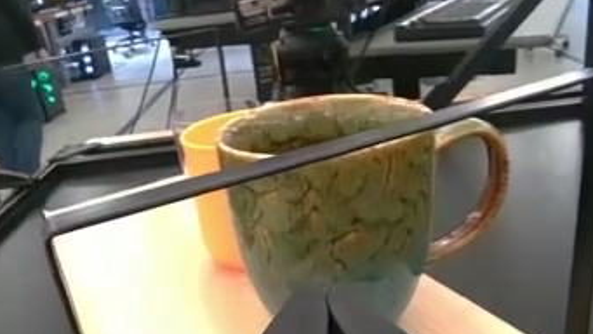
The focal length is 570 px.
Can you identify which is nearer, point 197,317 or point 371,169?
point 371,169

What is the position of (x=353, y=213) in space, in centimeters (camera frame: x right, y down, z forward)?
(2.4, 2.0, 23.9)

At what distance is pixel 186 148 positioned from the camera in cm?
36.5

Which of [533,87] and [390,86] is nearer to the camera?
[533,87]

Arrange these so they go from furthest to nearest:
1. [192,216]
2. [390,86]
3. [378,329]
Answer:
[390,86] → [192,216] → [378,329]

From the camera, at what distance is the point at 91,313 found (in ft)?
1.177

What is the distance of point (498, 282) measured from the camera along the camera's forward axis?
1.378ft

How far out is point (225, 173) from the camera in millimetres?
157

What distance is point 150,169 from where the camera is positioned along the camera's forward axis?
0.760 meters

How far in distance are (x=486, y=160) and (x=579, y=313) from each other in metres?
0.410

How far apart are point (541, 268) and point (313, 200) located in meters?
0.273

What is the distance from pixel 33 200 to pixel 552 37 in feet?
2.755

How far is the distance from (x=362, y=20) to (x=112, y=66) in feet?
12.286

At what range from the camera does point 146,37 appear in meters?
4.666

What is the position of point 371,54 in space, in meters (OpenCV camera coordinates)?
(0.137, -0.206, 1.076)

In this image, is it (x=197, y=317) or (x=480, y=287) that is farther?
(x=480, y=287)

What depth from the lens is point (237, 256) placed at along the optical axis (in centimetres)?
38.5

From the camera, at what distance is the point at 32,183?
70.8cm

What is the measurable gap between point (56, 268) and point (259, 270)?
140 millimetres

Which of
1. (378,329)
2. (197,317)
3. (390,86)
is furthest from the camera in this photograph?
(390,86)

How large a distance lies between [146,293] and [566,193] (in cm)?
40.5

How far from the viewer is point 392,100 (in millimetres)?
303

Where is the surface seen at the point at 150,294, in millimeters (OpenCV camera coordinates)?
(-99, 86, 370)
